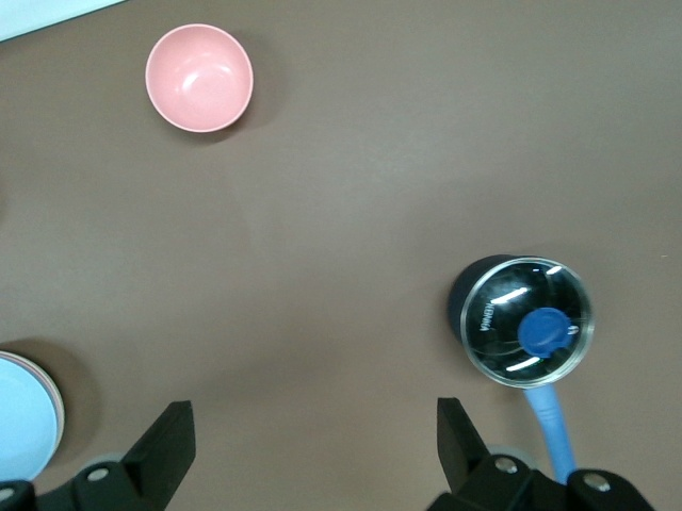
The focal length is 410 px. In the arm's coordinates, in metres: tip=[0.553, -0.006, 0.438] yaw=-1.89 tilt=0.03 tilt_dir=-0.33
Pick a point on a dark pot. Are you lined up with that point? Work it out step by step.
Dark pot: pixel (525, 332)
Where the gripper would land: (333, 272)
Gap right in the picture ≈ 0.228 m
Gap up in the picture ≈ -0.058 m
Picture right, in the arm's axes = (cos(yaw), sin(yaw)) = (cos(-1.89), sin(-1.89)) = (-0.314, -0.949)
Picture up, in the arm's axes = (-sin(yaw), cos(yaw)) = (0.949, -0.314)
Move = gap right × picture right + gap up × picture up = 0.228 × (-0.314, -0.949) + (-0.058) × (0.949, -0.314) = (-0.127, -0.198) m
Goal = tip + move = (0.553, -0.006) + (-0.127, -0.198) = (0.426, -0.204) m
Distance to move = √((-0.127)² + (-0.198)²) = 0.235 m
Lined up (within 0.02 m)? 0.235 ≥ 0.02, so no
